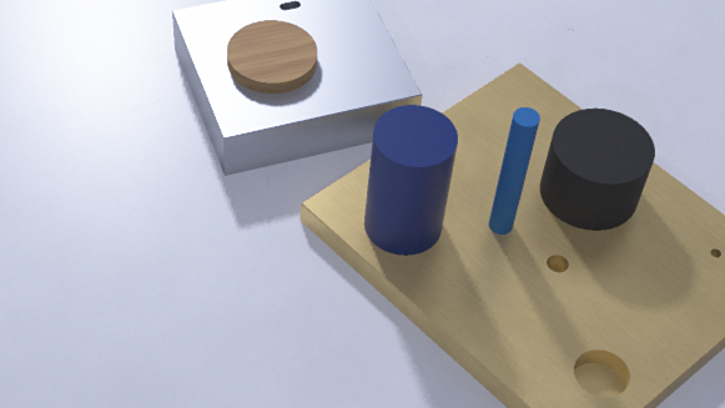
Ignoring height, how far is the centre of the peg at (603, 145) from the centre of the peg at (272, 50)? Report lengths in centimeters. 15.5 centimeters
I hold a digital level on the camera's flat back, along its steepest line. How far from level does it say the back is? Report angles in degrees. 41°
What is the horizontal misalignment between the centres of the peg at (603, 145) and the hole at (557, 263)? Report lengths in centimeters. 4.4 centimeters
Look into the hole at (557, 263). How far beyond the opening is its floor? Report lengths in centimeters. 1.0 centimeters
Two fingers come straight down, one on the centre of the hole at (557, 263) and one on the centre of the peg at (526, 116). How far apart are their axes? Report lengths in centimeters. 3.0 centimeters
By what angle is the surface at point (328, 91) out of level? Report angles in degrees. 0°
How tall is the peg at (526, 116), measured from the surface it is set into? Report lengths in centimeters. 6.7 centimeters
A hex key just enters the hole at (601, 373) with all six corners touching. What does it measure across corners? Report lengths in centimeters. 2.3 centimeters
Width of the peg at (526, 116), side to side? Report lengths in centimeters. 1.1 centimeters
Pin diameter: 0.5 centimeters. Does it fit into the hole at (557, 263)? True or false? true
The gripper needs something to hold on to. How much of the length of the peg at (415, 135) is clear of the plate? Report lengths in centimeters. 5.6 centimeters
